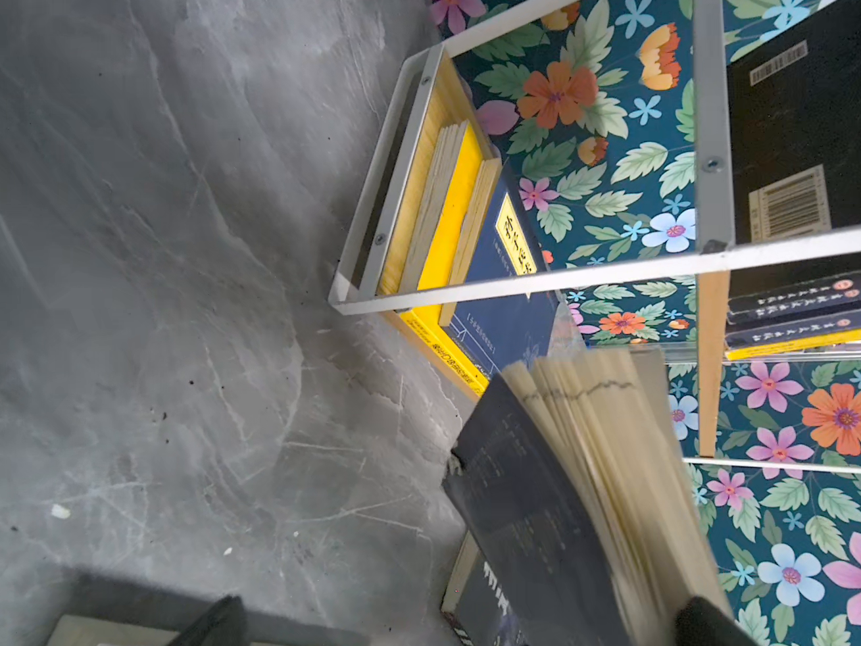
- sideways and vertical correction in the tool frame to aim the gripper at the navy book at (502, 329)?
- 24 mm right and 41 mm down
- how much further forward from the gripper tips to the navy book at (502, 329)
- About 257 mm
